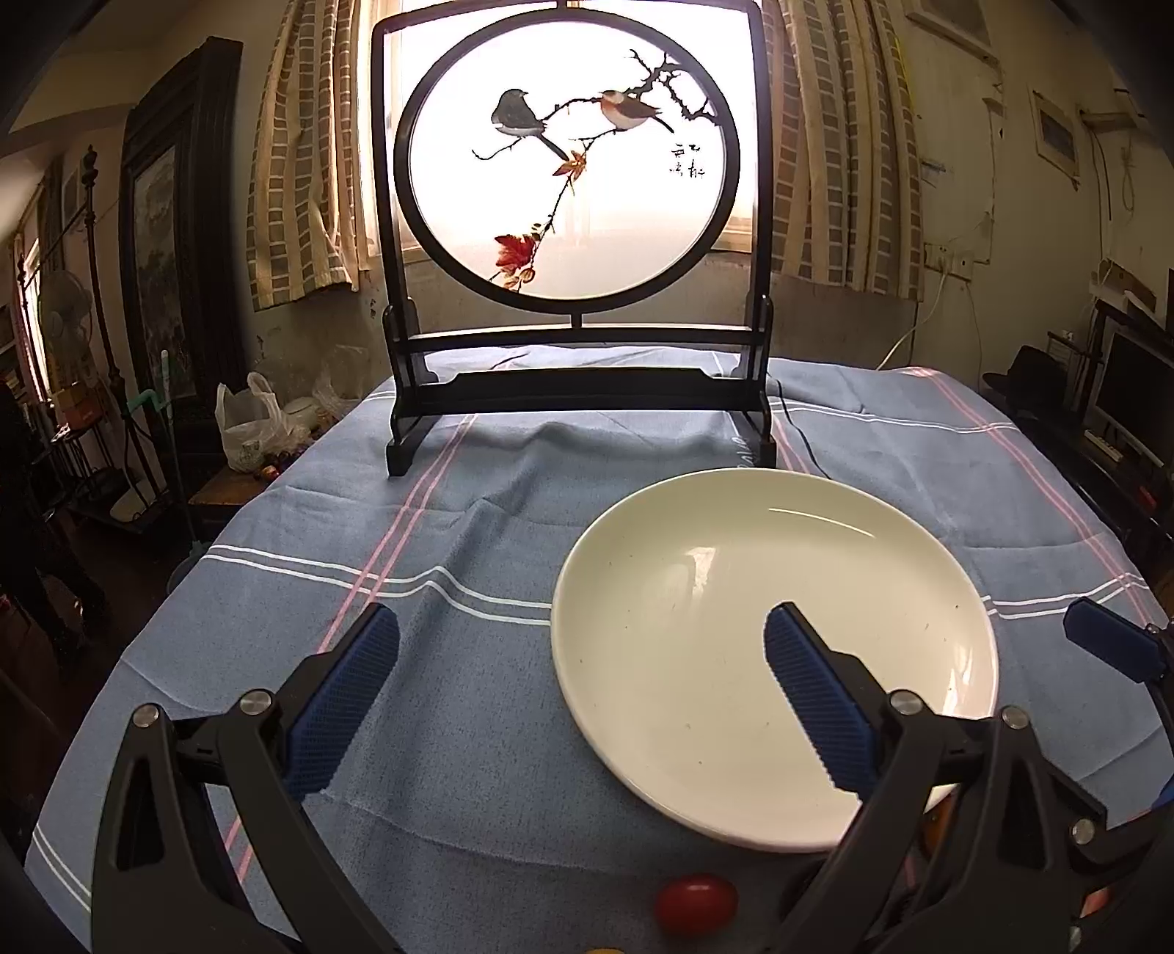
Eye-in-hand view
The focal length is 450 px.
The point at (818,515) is 18 mm above the table.
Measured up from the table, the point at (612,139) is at 273 mm.
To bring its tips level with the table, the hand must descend 100 mm.
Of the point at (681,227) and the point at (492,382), the point at (681,227) is higher.
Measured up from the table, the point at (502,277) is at 148 mm.
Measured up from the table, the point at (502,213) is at 207 mm.
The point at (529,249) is 172 mm above the table.
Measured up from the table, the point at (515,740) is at 0 mm.
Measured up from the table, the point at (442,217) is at 209 mm.
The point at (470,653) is 0 mm above the table.
